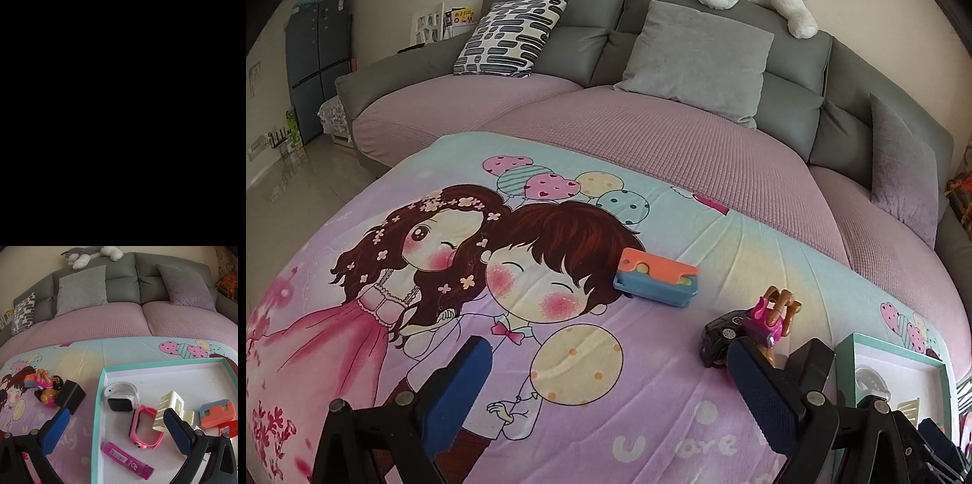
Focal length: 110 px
If I drew a straight line from the tray @ (98, 407) to pixel (62, 359), how long would it be in centimeters? A rough figure will do.
Answer:
21
If I drew a straight line from the black charger @ (70, 397) to pixel (112, 472), how long would it be in centimeters? A rough figure will do.
Answer:
14
If I drew a straight line from the pink watch @ (145, 426) to pixel (183, 349), how long would it be in centimeters? A rough figure will do.
Answer:
22
If I drew a straight line from the pink tube @ (126, 460) to the white watch @ (123, 396), how long would it be in centimeters? A rough figure will do.
Answer:
9
